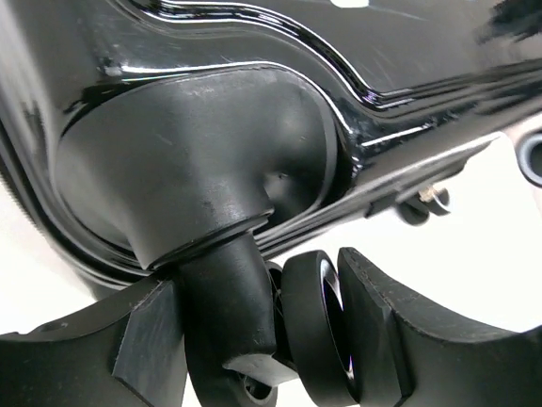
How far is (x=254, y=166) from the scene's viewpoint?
113 millimetres

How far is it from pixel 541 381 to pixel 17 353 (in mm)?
60

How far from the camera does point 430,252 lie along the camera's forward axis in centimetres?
46.5

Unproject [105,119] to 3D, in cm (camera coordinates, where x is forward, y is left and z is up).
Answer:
(9.8, 4.3, 2.2)

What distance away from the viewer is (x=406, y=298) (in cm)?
8.8

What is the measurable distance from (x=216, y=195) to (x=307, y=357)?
5.4cm

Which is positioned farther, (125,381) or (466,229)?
(466,229)

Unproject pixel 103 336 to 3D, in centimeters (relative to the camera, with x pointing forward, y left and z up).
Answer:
(6.6, 3.1, -2.4)

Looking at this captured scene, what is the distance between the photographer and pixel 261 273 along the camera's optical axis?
0.11 m

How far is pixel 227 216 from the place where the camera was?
10.2 cm

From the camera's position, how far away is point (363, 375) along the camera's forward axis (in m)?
0.10

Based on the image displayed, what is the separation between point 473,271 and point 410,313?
19.35 inches

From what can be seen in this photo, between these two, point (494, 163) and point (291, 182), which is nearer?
point (291, 182)

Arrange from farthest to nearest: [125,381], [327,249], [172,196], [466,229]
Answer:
[466,229], [327,249], [172,196], [125,381]

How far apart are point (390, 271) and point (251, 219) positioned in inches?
13.91

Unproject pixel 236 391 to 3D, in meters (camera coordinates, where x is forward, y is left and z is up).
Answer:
(0.110, 0.011, -0.057)

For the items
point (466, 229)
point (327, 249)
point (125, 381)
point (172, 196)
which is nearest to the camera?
point (125, 381)

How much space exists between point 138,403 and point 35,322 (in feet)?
0.71

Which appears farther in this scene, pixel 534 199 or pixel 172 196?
pixel 534 199

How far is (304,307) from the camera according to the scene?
110 millimetres

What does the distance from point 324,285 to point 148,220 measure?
59mm

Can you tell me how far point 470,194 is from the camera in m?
0.55

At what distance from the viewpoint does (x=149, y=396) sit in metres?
0.09
